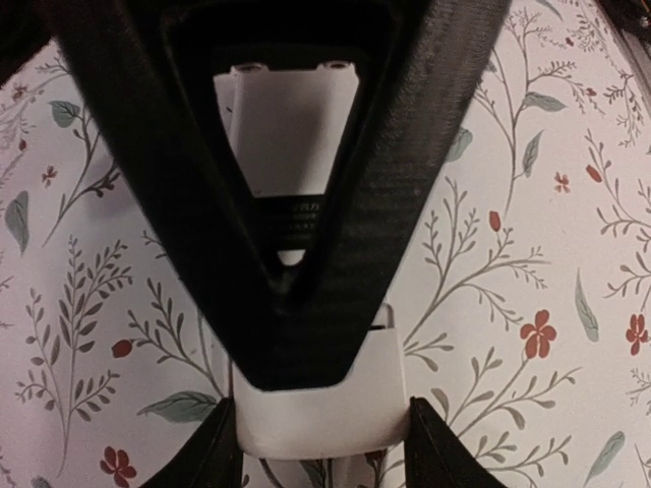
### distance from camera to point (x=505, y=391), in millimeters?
About 106 mm.

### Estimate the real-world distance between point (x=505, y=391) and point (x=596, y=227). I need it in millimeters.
About 87 mm.

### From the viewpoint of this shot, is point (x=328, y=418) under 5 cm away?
No.

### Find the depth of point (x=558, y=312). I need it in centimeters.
About 11.4 cm.

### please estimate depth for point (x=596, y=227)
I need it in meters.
About 0.125 m.

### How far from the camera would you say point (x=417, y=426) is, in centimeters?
About 8.0 cm.

